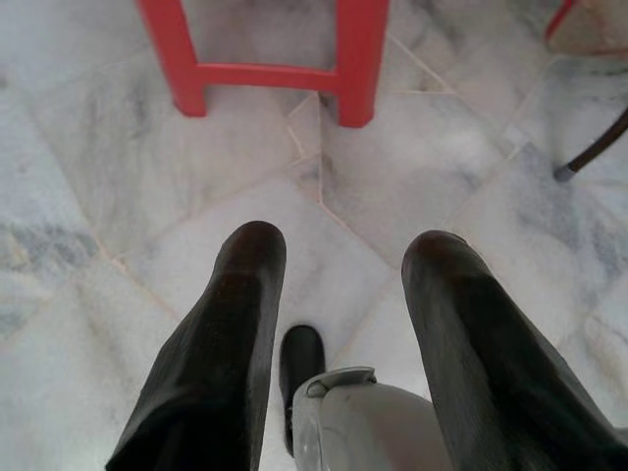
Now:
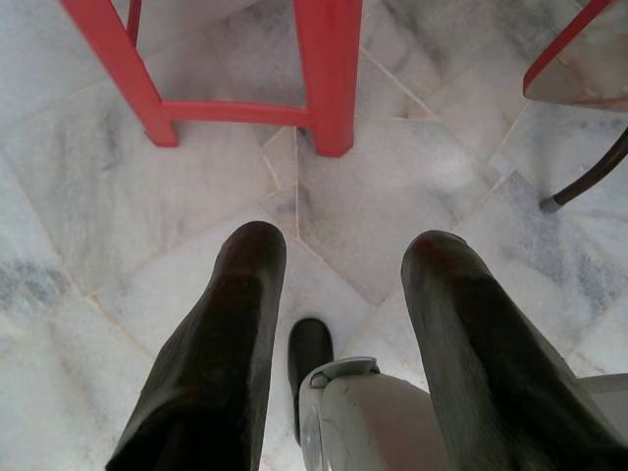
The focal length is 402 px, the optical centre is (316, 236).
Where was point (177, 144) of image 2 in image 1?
[204, 114]
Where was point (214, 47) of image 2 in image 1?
[240, 24]
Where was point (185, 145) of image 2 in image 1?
[212, 115]
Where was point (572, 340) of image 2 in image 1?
[588, 304]
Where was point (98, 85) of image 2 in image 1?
[128, 59]
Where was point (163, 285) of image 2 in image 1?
[189, 248]
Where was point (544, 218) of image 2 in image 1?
[558, 186]
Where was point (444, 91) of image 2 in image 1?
[460, 67]
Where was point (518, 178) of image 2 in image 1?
[532, 148]
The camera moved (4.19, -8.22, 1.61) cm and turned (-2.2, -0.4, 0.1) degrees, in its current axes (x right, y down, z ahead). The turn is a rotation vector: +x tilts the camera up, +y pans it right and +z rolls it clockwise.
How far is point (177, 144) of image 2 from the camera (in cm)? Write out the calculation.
Match in image 1: (204, 114)
Lens distortion: small
Corrected for the turn = (204, 114) rotated by (2.2, 0.4, -0.1) degrees = (205, 97)
Disparity in y = 97 - 144 = -47 px
Pixels from centre = 97 - 236 = -139 px
Depth = (focal length · move down - pixels from centre · move ahead) / disparity = (402 · (-8.22) - (-139) · 1.61) / (-47) = (-3304.44 - (-223.79)) / (-47) = -3080.65 / (-47) = 65.5 cm
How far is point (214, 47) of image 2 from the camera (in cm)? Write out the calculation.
Match in image 1: (240, 24)
Lens distortion: small
Corrected for the turn = (240, 24) rotated by (2.2, 0.4, -0.1) degrees = (241, 4)
Disparity in y = 4 - 47 = -43 px
Pixels from centre = 4 - 236 = -232 px
Depth = (focal length · move down - pixels from centre · move ahead) / disparity = (402 · (-8.22) - (-232) · 1.61) / (-43) = (-3304.44 - (-373.52)) / (-43) = -2930.92 / (-43) = 68.2 cm
